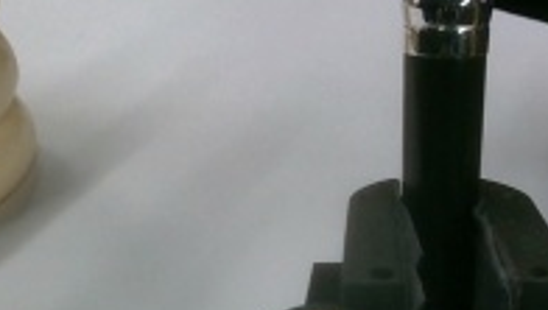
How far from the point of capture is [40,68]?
37.3cm

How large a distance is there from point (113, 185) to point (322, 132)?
0.109 metres

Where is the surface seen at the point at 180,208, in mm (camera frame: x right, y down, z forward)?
(-40, 24, 280)

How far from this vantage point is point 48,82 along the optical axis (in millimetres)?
362

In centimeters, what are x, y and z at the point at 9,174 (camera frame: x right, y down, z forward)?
(-10.8, 0.9, 27.3)

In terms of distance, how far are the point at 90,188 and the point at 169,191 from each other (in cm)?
3.4

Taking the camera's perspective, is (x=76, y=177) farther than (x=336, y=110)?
No

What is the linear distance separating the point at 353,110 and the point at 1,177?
0.589 ft

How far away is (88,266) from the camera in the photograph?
25.1 cm

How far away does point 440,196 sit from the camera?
0.263ft

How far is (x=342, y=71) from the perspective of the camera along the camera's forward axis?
38.6cm

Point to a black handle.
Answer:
(443, 194)

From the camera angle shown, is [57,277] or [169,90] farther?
[169,90]

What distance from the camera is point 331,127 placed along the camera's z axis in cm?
33.6

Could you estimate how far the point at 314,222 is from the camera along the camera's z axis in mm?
273

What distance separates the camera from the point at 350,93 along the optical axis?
0.366m

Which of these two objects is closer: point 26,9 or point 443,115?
point 443,115

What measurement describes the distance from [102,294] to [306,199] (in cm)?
9.7
